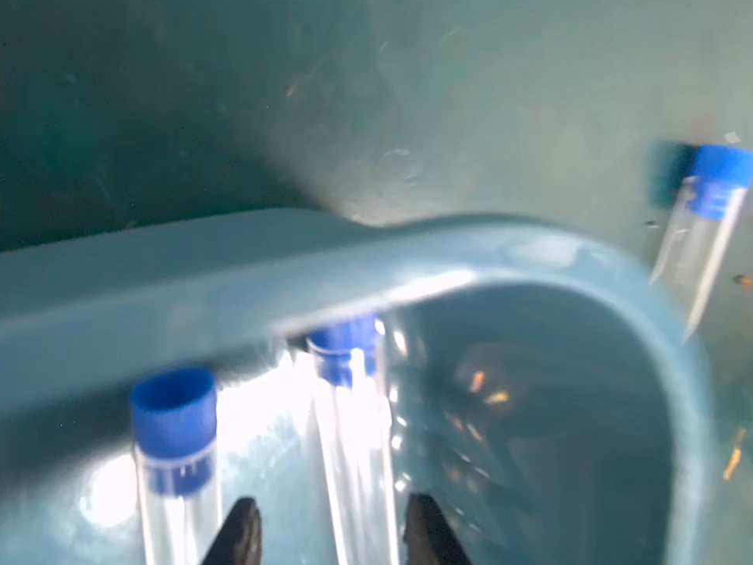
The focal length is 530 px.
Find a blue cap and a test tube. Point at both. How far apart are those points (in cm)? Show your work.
Blue cap: pixel (172, 404), depth: about 9.2 cm
Test tube: pixel (713, 190), depth: about 16.1 cm
Offset in the image plane: about 15.1 cm
Depth offset = 16.1 - 9.2 = 6.9 cm
Straight-line distance = sqrt(offset in the image plane^2 + depth offset^2) = sqrt(15.1^2 + 6.9^2) = 16.6 cm
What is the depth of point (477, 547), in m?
0.12
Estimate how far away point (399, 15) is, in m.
0.11
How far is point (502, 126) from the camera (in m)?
0.13
